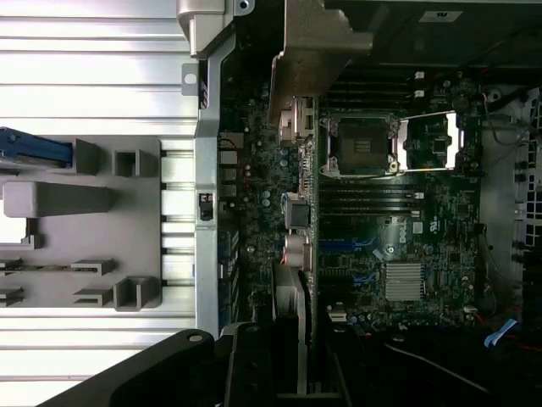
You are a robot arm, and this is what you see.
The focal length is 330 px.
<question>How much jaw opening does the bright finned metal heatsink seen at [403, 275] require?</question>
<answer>The real-world width of the bright finned metal heatsink seen at [403, 275] is close to 4.2 centimeters.</answer>
